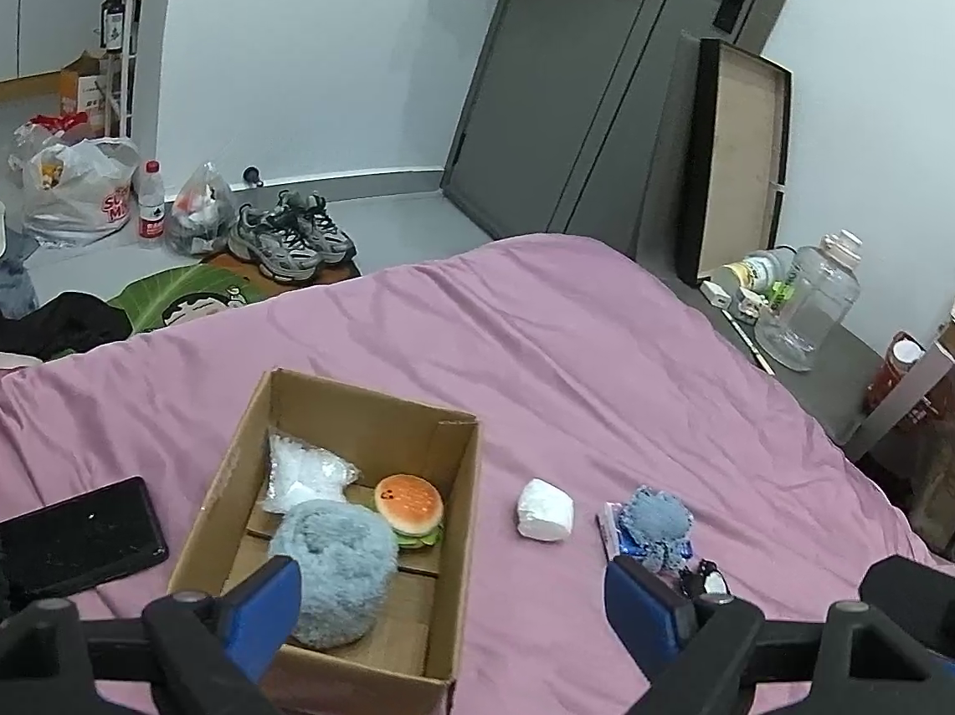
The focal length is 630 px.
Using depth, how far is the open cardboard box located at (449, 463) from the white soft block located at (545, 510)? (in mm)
Roughly 86 mm in a straight line.

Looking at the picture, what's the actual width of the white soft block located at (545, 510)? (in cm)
The white soft block located at (545, 510): about 4.7 cm.

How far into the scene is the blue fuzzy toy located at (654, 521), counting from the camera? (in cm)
Depth: 47.1 cm.

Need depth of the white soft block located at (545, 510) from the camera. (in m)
Maybe 0.475 m.

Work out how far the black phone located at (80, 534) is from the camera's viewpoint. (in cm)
38.5 cm, roughly.

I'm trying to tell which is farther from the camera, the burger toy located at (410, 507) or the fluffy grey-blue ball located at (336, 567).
It would be the burger toy.

